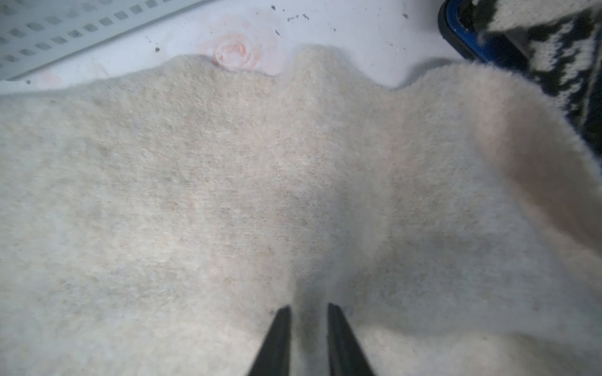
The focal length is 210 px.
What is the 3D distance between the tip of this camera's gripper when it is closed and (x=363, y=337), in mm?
44

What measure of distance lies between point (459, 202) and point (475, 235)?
1.8 centimetres

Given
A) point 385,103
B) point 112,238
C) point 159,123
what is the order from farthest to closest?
point 385,103 → point 159,123 → point 112,238

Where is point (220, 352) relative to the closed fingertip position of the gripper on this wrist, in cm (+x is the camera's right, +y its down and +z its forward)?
(-4.5, 3.0, 2.0)

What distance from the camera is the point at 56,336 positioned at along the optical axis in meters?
0.114

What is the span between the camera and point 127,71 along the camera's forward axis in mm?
159

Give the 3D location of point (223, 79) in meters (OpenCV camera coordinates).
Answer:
(-0.055, -0.074, 0.147)

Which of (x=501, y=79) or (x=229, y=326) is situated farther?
(x=501, y=79)

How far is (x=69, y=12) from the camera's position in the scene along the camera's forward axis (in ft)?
0.419

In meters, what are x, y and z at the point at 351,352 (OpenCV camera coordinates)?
(0.014, 0.044, 0.062)

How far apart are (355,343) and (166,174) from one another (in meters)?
0.124

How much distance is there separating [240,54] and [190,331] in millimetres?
179

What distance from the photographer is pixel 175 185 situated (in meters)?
0.121

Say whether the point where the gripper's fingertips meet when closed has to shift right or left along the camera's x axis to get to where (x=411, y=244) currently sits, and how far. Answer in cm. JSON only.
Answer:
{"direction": "right", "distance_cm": 6.5}

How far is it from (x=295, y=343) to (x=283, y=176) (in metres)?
0.083

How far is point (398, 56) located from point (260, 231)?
0.542ft

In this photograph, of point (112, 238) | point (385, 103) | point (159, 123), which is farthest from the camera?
point (385, 103)

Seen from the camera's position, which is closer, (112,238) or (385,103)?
(112,238)

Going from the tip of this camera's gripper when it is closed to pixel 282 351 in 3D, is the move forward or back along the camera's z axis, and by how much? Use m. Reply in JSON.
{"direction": "back", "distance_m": 0.030}

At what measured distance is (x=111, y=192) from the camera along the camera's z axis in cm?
11.8

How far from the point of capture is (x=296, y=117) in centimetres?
13.9

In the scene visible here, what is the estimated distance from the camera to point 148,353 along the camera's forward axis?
0.115 m

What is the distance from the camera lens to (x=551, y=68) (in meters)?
0.121

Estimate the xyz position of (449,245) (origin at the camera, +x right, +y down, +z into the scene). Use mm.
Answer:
(84, 28, 120)

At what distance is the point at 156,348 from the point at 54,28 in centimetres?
19.3

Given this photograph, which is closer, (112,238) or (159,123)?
(112,238)

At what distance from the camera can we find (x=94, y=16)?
0.441 ft
